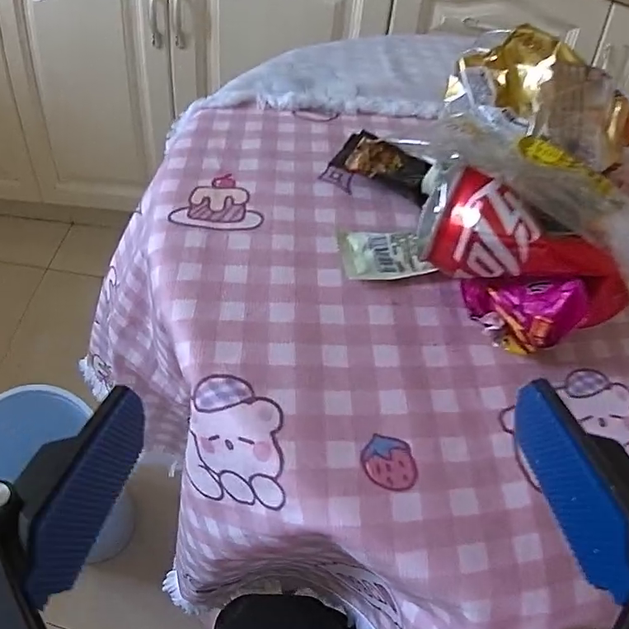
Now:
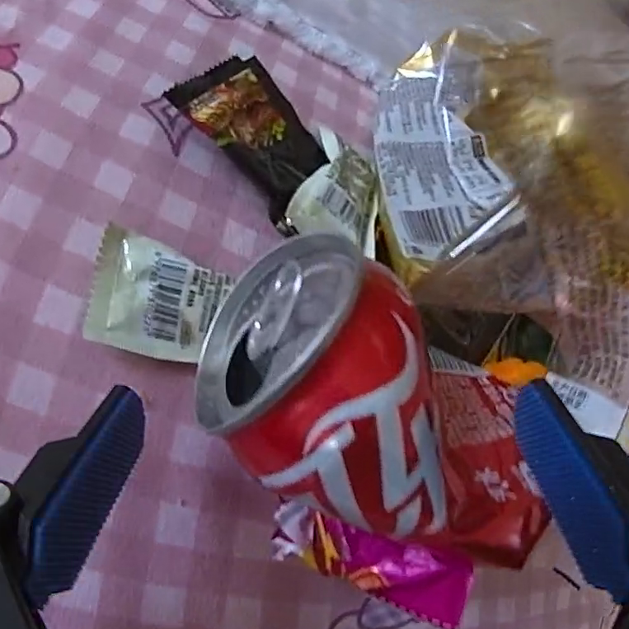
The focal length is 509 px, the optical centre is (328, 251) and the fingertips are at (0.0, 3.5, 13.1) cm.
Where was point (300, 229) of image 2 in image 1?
[434, 192]
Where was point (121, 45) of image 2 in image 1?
[286, 155]
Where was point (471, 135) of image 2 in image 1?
[501, 111]
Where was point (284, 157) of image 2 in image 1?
[408, 173]
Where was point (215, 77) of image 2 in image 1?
[349, 147]
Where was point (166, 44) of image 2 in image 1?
[309, 145]
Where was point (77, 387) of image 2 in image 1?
[355, 306]
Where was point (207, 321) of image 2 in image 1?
[408, 255]
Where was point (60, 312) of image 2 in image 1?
[331, 277]
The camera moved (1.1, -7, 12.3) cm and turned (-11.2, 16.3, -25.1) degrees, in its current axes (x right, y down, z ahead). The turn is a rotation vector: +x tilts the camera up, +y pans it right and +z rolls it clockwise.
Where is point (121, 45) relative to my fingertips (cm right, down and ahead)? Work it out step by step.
Match in image 1: (286, 155)
Lens distortion: too large to triangulate
Depth ≈ 18.2 cm
Right of the camera ≈ -8.4 cm
Down from the camera ≈ -8.4 cm
From the fingertips = (right, down, depth) - fingertips = (-8.4, -8.4, 18.2) - (0.0, 3.5, 13.1) = (-8.4, -11.9, 5.1) cm
Between the fingers? no
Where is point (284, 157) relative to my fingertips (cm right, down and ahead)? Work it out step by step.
Match in image 1: (408, 173)
Lens distortion: small
Corrected for the turn = (408, 173) rotated by (11.2, -16.3, 25.1) degrees = (315, 83)
Parallax in y = 83 - 157 = -74 px
Pixels from centre = 83 - 251 = -168 px
Depth = (focal length · move down - pixels from centre · move ahead) / parallax = (509 · (-7) - (-168) · 12.3) / (-74) = (-3563 - (-2066.4)) / (-74) = -1496.6 / (-74) = 20.2 cm
Right of the camera = (x - centre x) · depth / focal length = (284 - 328) · 20.2 / 509 = -1.7 cm
Down from the camera = (y - centre y) · depth / focal length = (157 - 251) · 20.2 / 509 = -3.7 cm
From the fingertips = (right, down, depth) - fingertips = (-1.7, -3.7, 20.2) - (0.0, 3.5, 13.1) = (-1.7, -7.2, 7.1) cm
Between the fingers? no
